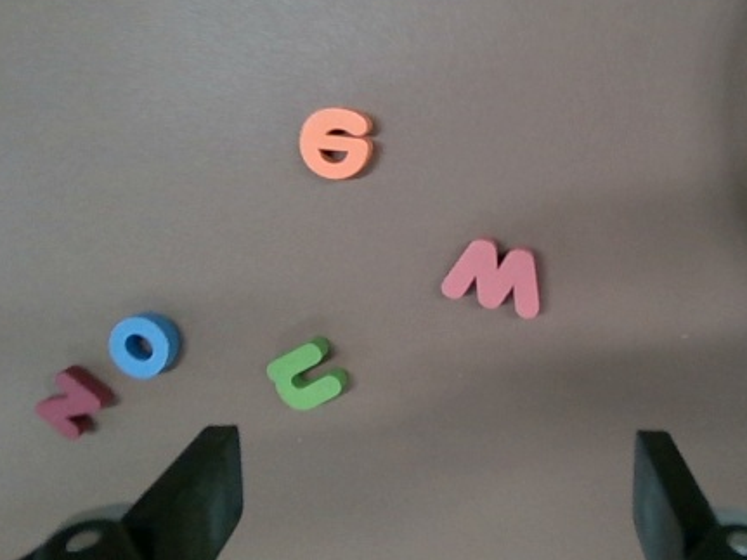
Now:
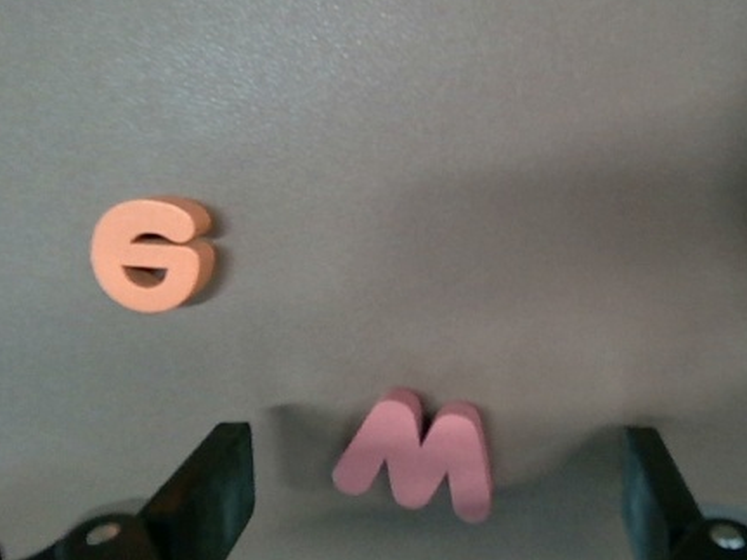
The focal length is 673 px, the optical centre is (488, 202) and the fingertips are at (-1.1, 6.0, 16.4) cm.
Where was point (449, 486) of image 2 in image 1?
[514, 297]
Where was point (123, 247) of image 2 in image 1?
[321, 136]
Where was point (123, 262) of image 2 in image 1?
[320, 146]
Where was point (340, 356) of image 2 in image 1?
[447, 216]
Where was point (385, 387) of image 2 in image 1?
[475, 235]
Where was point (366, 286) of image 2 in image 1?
[467, 172]
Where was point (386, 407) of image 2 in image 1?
[477, 244]
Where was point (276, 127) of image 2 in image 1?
[417, 67]
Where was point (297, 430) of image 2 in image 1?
[418, 263]
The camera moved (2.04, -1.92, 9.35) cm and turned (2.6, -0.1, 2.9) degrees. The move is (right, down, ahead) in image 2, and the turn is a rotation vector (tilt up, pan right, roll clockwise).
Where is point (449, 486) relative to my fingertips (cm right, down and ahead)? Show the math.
Match in image 1: (514, 297)
Lens distortion: small
Corrected for the turn = (514, 297) rotated by (-2.6, 0.1, -2.9) degrees = (521, 327)
Parallax in y = 327 - 486 = -159 px
Pixels from centre = 327 - 202 = 125 px
Depth = (focal length × move down - pixels from centre × move ahead) / parallax = (673 × (-1.92) - 125 × 9.35) / (-159) = (-1292.16 - 1168.75) / (-159) = -2460.91 / (-159) = 15.5 cm
Right of the camera = (x - centre x) × depth / focal length = (449 - 488) × 15.5 / 673 = -0.9 cm
Down from the camera = (y - centre y) × depth / focal length = (486 - 202) × 15.5 / 673 = 6.5 cm
Offset = (right, down, depth) - fingertips = (-0.9, 6.5, 15.5) - (-1.1, 6.0, 16.4) = (0.2, 0.5, -0.9) cm
Between the fingers? yes
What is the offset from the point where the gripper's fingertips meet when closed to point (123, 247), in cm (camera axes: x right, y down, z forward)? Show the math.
Match in image 1: (321, 136)
Lens distortion: small
Corrected for the turn = (321, 136) rotated by (-2.6, 0.1, -2.9) degrees = (320, 175)
Parallax in x = 320 - 123 = 197 px
Pixels from centre = 320 - 488 = -168 px
Depth = (focal length × move right - pixels from centre × move ahead) / parallax = (673 × 2.04 - (-168) × 9.35) / 197 = (1372.92 - (-1570.8)) / 197 = 2943.72 / 197 = 14.9 cm
Right of the camera = (x - centre x) × depth / focal length = (123 - 488) × 14.9 / 673 = -8.1 cm
Down from the camera = (y - centre y) × depth / focal length = (247 - 202) × 14.9 / 673 = 1.0 cm
Offset = (right, down, depth) - fingertips = (-8.1, 1.0, 14.9) - (-1.1, 6.0, 16.4) = (-7.0, -5.0, -1.5) cm
Between the fingers? no
